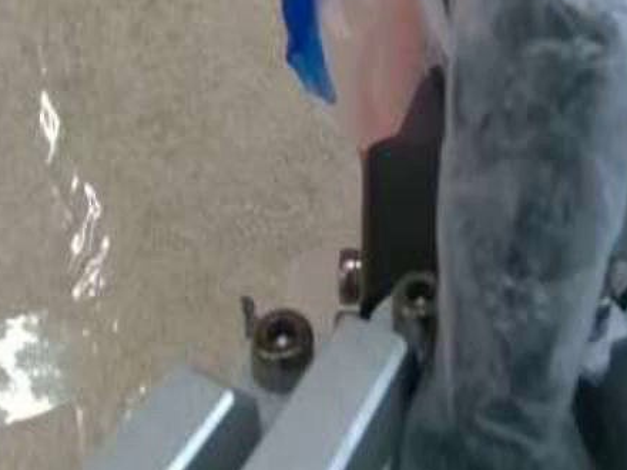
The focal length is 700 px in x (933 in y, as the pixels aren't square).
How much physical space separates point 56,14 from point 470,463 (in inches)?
16.14

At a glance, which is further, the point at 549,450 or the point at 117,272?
the point at 117,272

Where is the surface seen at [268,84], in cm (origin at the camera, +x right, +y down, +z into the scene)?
(-2.8, -7.4, 45.3)

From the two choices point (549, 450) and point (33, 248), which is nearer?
point (549, 450)

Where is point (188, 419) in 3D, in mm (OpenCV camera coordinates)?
(-14, 16, 87)

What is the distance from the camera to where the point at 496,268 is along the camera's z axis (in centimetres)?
8.2

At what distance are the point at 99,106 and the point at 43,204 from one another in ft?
0.18

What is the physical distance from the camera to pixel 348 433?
0.08m

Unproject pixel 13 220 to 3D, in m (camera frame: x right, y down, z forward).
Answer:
(-0.172, -0.008, 0.426)

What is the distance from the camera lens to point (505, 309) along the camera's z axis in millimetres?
83

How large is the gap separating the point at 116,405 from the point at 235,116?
14.6 centimetres

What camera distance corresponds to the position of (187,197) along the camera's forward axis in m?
0.44

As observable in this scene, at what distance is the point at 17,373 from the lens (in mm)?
419

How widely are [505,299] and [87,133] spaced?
0.39 m

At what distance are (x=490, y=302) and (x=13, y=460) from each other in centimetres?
38.9

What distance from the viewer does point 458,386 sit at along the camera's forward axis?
8.9 centimetres

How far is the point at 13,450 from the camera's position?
41.6cm

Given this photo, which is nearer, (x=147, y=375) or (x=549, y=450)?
(x=549, y=450)

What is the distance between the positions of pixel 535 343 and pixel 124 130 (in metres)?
0.39

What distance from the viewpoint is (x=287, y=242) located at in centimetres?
44.6

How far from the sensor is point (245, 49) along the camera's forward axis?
1.485ft
